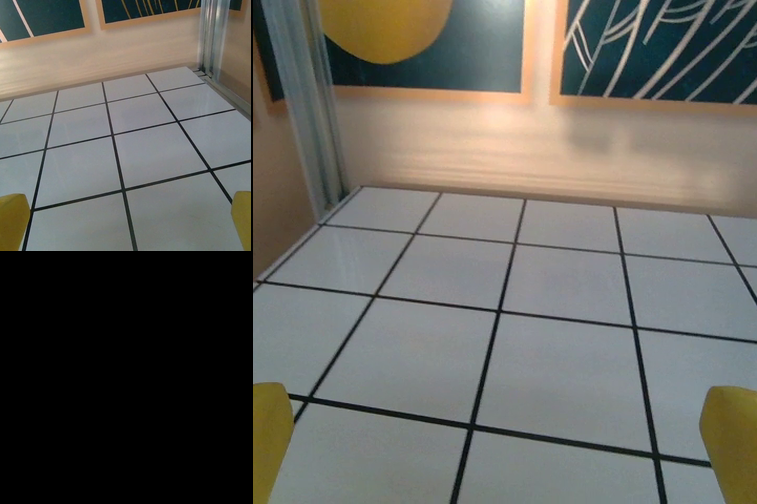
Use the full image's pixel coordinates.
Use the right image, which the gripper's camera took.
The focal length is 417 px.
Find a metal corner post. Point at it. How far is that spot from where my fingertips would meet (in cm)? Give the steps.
Where the fingertips would meet: at (496, 405), depth: about 9.4 cm
Metal corner post: at (303, 105), depth: about 45.5 cm
Forward = object depth - fingertip depth = 45.5 - 9.4 = 36.1 cm
Right of the fingertips: about -20.7 cm
Down from the fingertips: about -19.8 cm
Straight-line distance = sqrt(forward^2 + right^2 + down^2) = sqrt(36.1^2 + (-20.7)^2 + (-19.8)^2) = 46.1 cm
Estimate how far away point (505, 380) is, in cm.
26.0
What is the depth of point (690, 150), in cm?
44.4
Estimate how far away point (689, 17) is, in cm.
38.3
